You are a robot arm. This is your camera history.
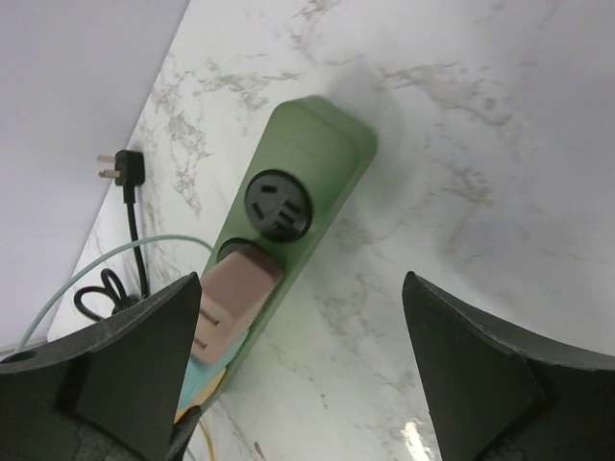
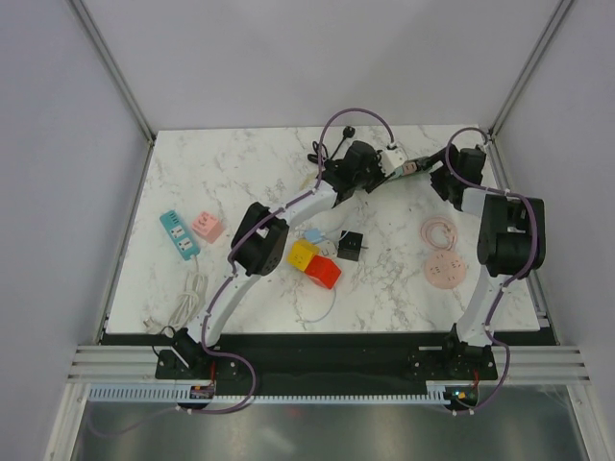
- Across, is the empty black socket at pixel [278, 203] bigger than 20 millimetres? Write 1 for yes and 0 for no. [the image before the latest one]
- 1
